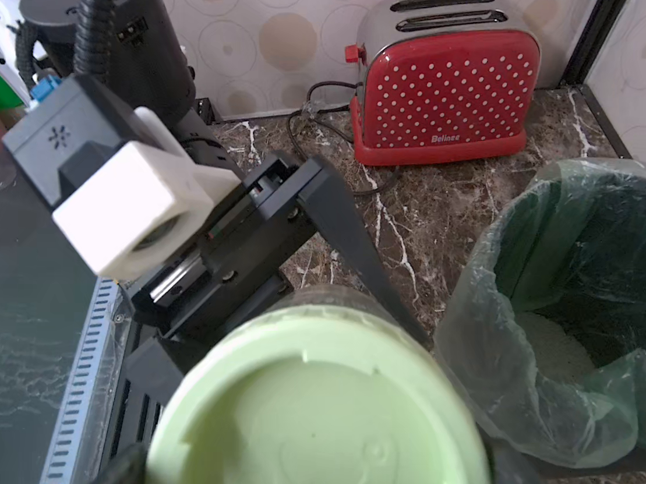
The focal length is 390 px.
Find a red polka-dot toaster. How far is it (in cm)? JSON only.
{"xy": [446, 54], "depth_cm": 52.1}
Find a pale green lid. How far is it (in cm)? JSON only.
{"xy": [318, 483], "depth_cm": 8.5}
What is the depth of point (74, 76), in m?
0.106
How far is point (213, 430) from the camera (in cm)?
8.8
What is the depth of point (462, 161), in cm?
64.3
